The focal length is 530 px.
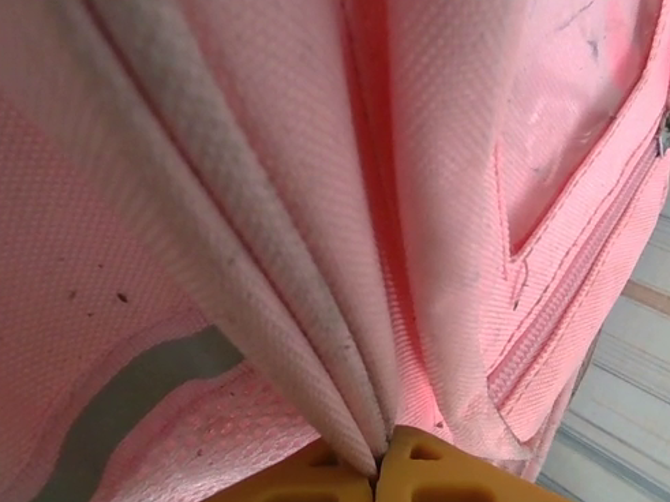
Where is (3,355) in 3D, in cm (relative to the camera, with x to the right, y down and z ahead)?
(-4.8, 1.5, 7.9)

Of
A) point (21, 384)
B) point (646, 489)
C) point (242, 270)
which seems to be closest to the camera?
point (242, 270)

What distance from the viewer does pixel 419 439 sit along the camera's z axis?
84 millimetres

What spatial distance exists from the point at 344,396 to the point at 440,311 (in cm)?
2.6

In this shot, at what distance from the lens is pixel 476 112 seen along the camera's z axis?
0.07 meters

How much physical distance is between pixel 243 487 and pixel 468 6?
0.07m

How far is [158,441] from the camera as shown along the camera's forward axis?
0.09 meters

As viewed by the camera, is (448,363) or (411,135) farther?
(448,363)

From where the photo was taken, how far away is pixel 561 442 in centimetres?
70.7

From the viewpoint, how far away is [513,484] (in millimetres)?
69

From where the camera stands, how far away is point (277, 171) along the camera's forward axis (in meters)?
0.06

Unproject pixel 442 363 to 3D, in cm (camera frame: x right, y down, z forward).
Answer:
(2.0, 2.1, 9.8)

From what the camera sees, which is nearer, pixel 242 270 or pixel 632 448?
pixel 242 270

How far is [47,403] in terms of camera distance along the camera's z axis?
83mm

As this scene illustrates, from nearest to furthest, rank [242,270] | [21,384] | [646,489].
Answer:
[242,270], [21,384], [646,489]

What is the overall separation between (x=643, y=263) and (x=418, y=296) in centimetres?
77.2

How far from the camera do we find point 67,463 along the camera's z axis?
8.7cm

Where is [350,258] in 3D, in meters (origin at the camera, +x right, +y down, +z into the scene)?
(0.002, 0.001, 0.071)

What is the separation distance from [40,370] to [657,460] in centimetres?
76.7

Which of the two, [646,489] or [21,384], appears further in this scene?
[646,489]

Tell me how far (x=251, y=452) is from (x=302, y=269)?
1.91 inches

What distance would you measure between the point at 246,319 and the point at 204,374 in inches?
1.28

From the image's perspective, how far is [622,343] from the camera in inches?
27.99
